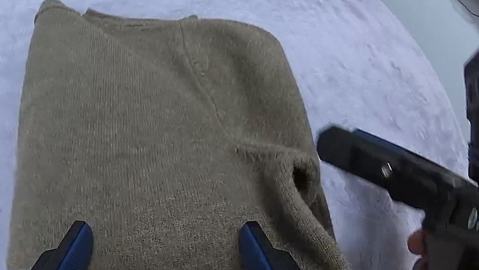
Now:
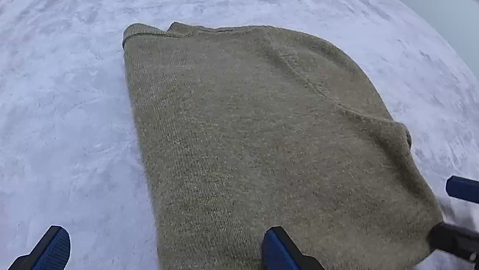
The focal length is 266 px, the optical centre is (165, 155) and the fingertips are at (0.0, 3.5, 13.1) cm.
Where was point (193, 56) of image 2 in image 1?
[90, 51]
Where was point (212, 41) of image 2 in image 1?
[116, 37]
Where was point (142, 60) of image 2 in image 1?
[39, 49]
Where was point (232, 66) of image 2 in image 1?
[125, 70]
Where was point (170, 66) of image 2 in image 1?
[62, 59]
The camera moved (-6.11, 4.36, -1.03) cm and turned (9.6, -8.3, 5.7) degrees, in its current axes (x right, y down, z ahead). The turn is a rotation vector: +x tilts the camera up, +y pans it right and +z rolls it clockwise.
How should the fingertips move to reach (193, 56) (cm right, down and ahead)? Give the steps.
Match in image 1: (90, 51)
Lens distortion: too large to triangulate
Depth ~ 23.7 cm
Right of the camera ~ 2.7 cm
Down from the camera ~ -9.3 cm
From the fingertips = (right, down, depth) - fingertips = (2.7, -9.3, 23.7) - (0.0, 3.5, 13.1) = (2.7, -12.8, 10.6) cm
If I closed now, would that point be between the fingertips? no
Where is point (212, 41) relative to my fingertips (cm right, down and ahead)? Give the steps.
Match in image 1: (116, 37)
Lens distortion: too large to triangulate
Depth ~ 25.7 cm
Right of the camera ~ 5.0 cm
Down from the camera ~ -11.9 cm
From the fingertips = (right, down, depth) - fingertips = (5.0, -11.9, 25.7) - (0.0, 3.5, 13.1) = (5.0, -15.4, 12.6) cm
If I closed now, would that point be between the fingertips? no
